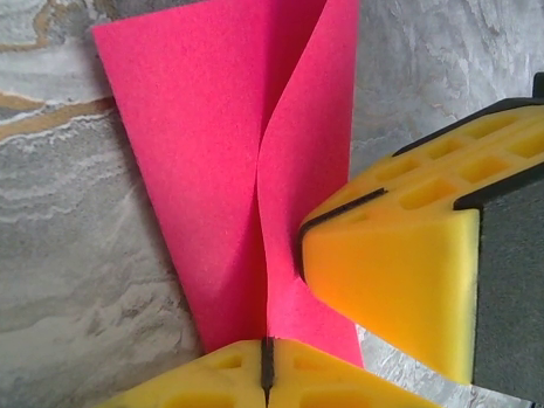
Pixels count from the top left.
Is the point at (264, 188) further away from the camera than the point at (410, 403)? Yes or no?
yes
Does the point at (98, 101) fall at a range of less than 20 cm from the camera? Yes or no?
yes
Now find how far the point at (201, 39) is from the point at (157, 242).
Roughly 3.7 cm.
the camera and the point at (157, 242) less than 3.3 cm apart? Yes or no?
no
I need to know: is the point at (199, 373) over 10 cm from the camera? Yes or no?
no
